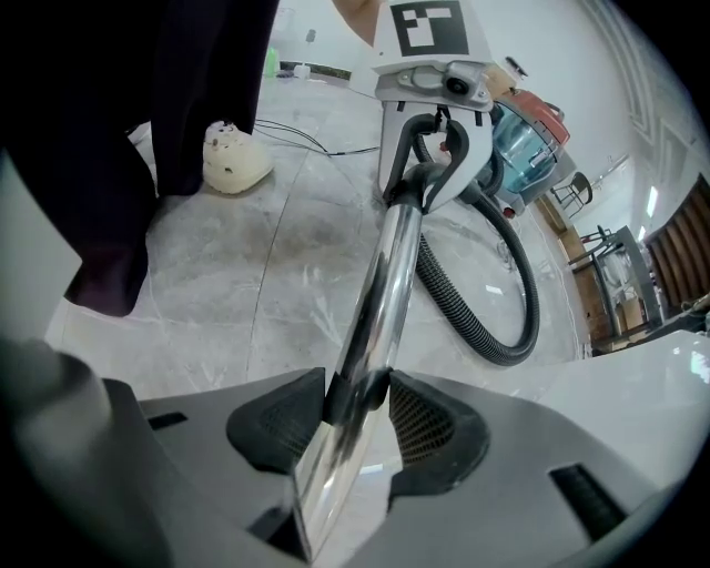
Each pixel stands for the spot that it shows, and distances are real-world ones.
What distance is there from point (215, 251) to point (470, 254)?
1.577 feet

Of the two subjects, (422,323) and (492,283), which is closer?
(422,323)

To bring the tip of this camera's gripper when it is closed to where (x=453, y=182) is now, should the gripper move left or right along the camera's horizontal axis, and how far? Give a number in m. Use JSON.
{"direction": "right", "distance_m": 0.097}

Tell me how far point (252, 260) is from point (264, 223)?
62 millimetres

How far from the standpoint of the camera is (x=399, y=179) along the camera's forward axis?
0.157 metres

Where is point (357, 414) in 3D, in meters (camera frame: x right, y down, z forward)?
(0.000, 0.082, 0.092)

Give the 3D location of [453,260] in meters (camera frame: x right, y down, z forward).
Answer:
(0.194, -0.053, 0.312)

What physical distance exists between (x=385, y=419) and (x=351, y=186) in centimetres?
38.3

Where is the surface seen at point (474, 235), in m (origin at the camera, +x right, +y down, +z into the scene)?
(0.308, -0.133, 0.381)

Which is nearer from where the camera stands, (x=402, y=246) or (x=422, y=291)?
(x=402, y=246)

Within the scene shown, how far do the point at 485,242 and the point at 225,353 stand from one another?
1.928 feet

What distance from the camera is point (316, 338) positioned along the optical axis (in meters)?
0.187

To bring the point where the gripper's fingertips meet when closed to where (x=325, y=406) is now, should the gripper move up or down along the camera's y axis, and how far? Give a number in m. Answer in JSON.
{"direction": "down", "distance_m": 0.028}

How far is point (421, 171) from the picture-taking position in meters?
0.166

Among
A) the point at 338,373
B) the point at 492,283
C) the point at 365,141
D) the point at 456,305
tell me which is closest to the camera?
the point at 338,373

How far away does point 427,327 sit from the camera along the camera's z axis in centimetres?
23.7

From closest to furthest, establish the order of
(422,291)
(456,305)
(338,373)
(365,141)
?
1. (338,373)
2. (456,305)
3. (422,291)
4. (365,141)

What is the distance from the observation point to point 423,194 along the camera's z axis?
6.18 inches

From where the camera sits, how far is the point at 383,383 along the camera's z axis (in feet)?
0.333

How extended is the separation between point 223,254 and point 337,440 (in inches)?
9.38

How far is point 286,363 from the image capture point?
0.168 metres

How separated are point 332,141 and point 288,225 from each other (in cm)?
31.4

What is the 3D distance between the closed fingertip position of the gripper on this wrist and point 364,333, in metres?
0.024

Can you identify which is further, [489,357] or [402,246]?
[489,357]

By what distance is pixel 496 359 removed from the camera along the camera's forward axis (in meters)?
0.236

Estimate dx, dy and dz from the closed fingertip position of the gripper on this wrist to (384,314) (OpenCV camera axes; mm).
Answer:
(25, -33, 7)

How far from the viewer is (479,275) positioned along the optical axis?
0.326 m
